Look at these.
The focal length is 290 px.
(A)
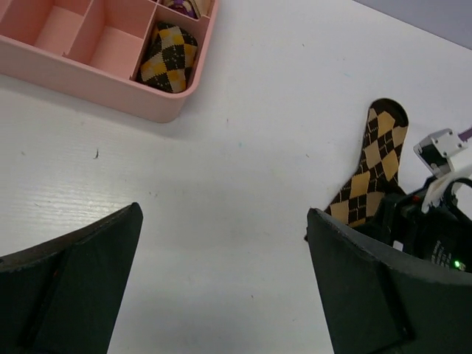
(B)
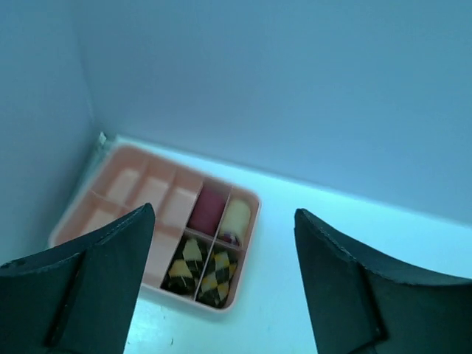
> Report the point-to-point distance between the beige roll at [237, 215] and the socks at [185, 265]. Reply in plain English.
The real-world distance between the beige roll at [237, 215] and the socks at [185, 265] is approximately 0.142 m.
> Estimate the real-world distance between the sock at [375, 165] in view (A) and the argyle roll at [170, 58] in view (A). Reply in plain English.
The segment joining the sock at [375, 165] in view (A) and the argyle roll at [170, 58] in view (A) has a length of 0.341 m.
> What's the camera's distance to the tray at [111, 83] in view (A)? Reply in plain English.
The depth of the tray at [111, 83] in view (A) is 0.273 m.
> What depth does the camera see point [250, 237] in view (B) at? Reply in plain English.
The depth at point [250, 237] in view (B) is 0.544 m.
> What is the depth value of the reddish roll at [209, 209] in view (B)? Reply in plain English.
Relative to the camera, the reddish roll at [209, 209] in view (B) sits at a depth of 0.564 m.
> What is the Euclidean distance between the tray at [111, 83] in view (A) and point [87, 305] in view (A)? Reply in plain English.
Point [87, 305] in view (A) lies at a distance from the tray at [111, 83] in view (A) of about 0.231 m.
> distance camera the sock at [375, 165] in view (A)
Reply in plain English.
The sock at [375, 165] in view (A) is at a depth of 0.451 m.
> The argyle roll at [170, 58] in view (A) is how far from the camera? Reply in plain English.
The argyle roll at [170, 58] in view (A) is at a depth of 0.312 m.
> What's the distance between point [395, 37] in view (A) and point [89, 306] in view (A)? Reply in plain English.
The Euclidean distance from point [395, 37] in view (A) to point [89, 306] in view (A) measures 0.670 m.
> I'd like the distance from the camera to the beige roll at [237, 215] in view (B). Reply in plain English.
Along the camera's viewing axis, the beige roll at [237, 215] in view (B) is 0.574 m out.
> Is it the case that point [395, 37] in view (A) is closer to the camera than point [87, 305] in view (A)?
no
